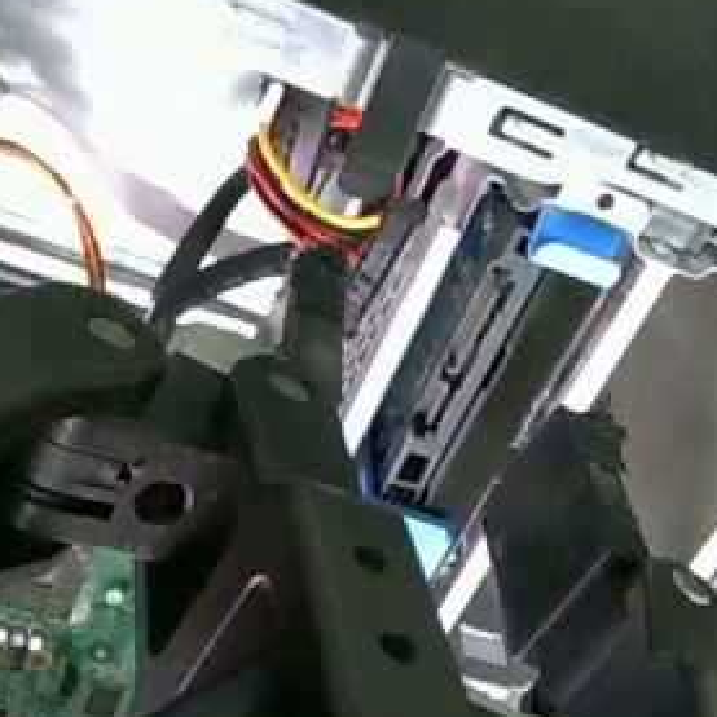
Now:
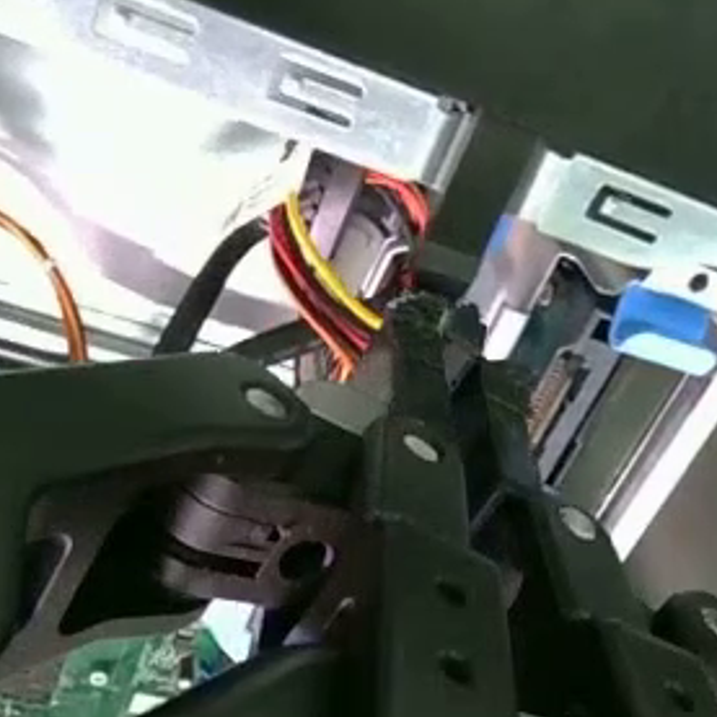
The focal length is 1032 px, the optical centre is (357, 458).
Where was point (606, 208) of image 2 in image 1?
[507, 127]
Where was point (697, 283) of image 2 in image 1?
[604, 202]
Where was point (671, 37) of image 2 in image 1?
out of view
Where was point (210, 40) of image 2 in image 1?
out of view
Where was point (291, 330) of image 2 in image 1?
[265, 249]
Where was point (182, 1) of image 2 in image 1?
out of view
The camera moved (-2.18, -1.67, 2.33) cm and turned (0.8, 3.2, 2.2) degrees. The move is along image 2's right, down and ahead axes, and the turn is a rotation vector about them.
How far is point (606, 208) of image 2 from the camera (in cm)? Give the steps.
In image 1: (507, 127)
Lens distortion: small
Without the rotation = (507, 127) rotated by (-0.8, -3.2, -2.2) degrees = (436, 140)
Disparity in x = 436 - 606 = -170 px
Pixels from centre = 436 - 357 = 79 px
Depth = (focal length * move right - pixels from centre * move ahead) / disparity = (1032 * (-2.18) - 79 * 2.33) / (-170) = (-2249.76 - 184.07) / (-170) = -2433.83 / (-170) = 14.3 cm
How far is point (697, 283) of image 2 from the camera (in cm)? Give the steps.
In image 1: (604, 202)
Lens distortion: small
Without the rotation = (604, 202) rotated by (-0.8, -3.2, -2.2) degrees = (534, 212)
Disparity in x = 534 - 697 = -163 px
Pixels from centre = 534 - 357 = 177 px
Depth = (focal length * move right - pixels from centre * move ahead) / disparity = (1032 * (-2.18) - 177 * 2.33) / (-163) = (-2249.76 - 412.41) / (-163) = -2662.17 / (-163) = 16.3 cm
